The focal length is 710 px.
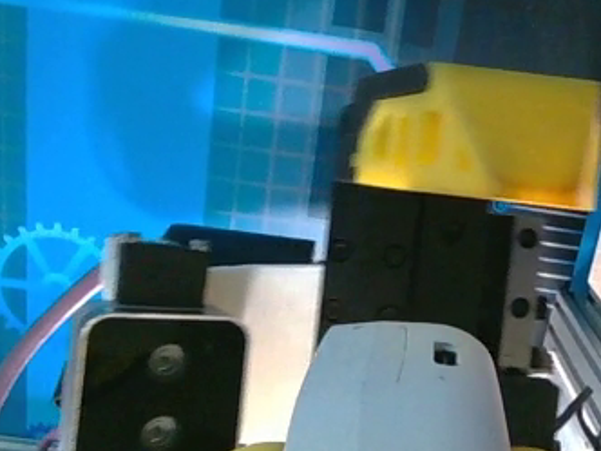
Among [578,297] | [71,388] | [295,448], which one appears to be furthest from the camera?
[578,297]

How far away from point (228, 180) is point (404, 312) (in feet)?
1.97

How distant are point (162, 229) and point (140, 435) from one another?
0.63 m

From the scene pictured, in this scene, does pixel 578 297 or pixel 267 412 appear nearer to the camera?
pixel 267 412

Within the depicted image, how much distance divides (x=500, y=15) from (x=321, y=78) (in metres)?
0.19

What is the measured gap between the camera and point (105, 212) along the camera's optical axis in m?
0.80

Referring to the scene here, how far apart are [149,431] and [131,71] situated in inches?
24.29

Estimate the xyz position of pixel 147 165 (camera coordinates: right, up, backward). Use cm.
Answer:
(-15.9, 6.3, -77.4)

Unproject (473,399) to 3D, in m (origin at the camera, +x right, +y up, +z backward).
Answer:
(0.022, -0.022, -0.087)

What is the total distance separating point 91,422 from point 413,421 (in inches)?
4.44

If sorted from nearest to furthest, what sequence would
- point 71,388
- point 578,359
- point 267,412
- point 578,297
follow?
point 71,388 → point 267,412 → point 578,359 → point 578,297

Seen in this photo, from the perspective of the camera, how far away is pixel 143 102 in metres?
0.75

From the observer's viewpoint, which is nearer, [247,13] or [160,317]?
[160,317]

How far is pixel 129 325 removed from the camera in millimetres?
176

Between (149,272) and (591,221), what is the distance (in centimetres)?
64.0

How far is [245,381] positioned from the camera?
0.19 meters

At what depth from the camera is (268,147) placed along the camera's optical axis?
756mm

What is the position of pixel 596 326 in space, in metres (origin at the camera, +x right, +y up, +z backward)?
(0.288, -0.099, -0.662)

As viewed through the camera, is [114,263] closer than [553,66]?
Yes

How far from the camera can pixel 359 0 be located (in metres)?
0.70

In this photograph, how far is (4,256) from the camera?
0.82 meters

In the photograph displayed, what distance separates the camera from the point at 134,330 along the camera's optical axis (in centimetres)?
17.6

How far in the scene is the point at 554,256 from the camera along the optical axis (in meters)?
0.76
